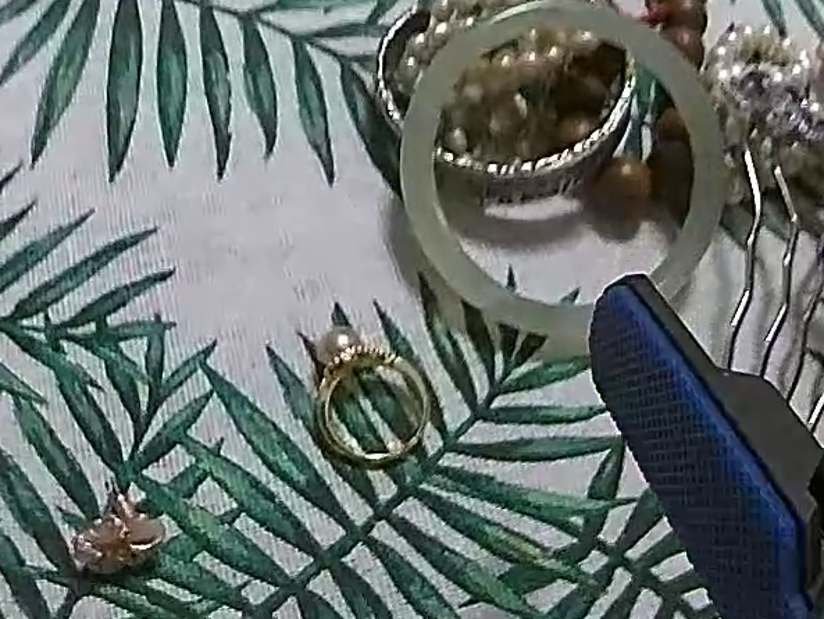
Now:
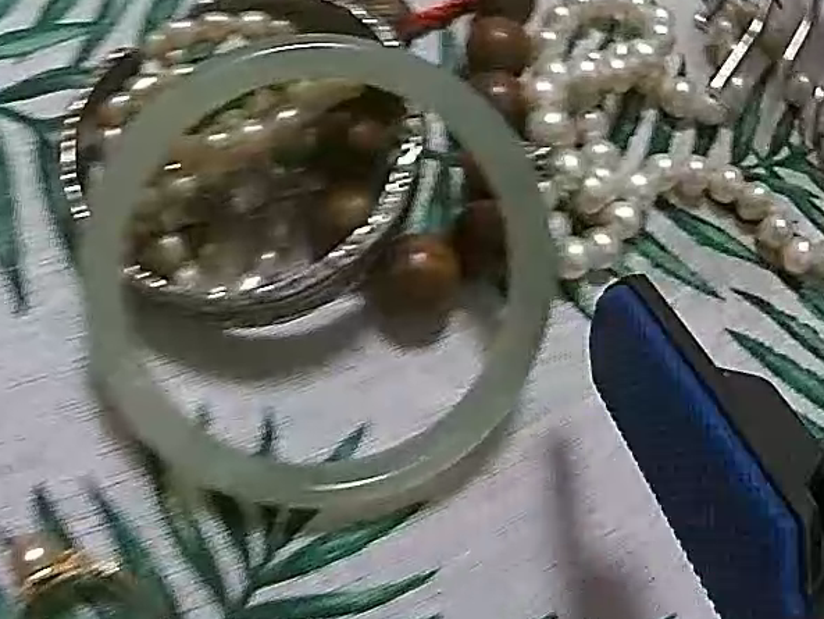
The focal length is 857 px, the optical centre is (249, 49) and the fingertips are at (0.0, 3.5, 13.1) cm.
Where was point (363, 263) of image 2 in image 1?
[590, 165]
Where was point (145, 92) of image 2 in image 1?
[441, 34]
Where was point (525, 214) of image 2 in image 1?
[708, 153]
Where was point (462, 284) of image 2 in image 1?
[650, 202]
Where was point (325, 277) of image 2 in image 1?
[566, 166]
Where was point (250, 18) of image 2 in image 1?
out of view
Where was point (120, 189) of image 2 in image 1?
[435, 88]
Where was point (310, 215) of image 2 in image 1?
[549, 134]
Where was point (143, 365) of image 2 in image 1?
[437, 214]
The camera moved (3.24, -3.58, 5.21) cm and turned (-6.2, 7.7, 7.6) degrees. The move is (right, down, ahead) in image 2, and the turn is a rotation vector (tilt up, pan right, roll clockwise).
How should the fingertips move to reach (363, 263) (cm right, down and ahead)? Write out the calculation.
In image 1: (590, 165)
Lens distortion: large, but it has little effect on this depth
Without the rotation = (590, 165) rotated by (6.2, -7.7, -7.6) degrees = (467, 32)
Disparity in y = 32 - 263 = -231 px
Pixels from centre = 32 - 49 = -17 px
Depth = (focal length × move down - pixels from centre × move ahead) / disparity = (857 × (-3.58) - (-17) × 5.21) / (-231) = (-3068.06 - (-88.57)) / (-231) = -2979.49 / (-231) = 12.9 cm
Right of the camera = (x - centre x) × depth / focal length = (363 - 249) × 12.9 / 857 = 1.7 cm
Down from the camera = (y - centre y) × depth / focal length = (263 - 49) × 12.9 / 857 = 3.2 cm
From the fingertips = (right, down, depth) - fingertips = (1.7, 3.2, 12.9) - (0.0, 3.5, 13.1) = (1.7, -0.3, -0.2) cm
Between the fingers? yes
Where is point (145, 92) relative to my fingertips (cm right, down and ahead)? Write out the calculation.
In image 1: (441, 34)
Lens distortion: small
Without the rotation = (441, 34) rotated by (6.2, -7.7, -7.6) degrees = (315, -75)
Disparity in x = 315 - 145 = 170 px
Pixels from centre = 315 - 249 = 66 px
Depth = (focal length × move right - pixels from centre × move ahead) / disparity = (857 × 3.24 - 66 × 5.21) / 170 = (2776.68 - 343.86) / 170 = 2432.82 / 170 = 14.3 cm
Right of the camera = (x - centre x) × depth / focal length = (145 - 249) × 14.3 / 857 = -1.7 cm
Down from the camera = (y - centre y) × depth / focal length = (92 - 49) × 14.3 / 857 = 0.7 cm
From the fingertips = (right, down, depth) - fingertips = (-1.7, 0.7, 14.3) - (0.0, 3.5, 13.1) = (-1.7, -2.8, 1.2) cm
Between the fingers? no
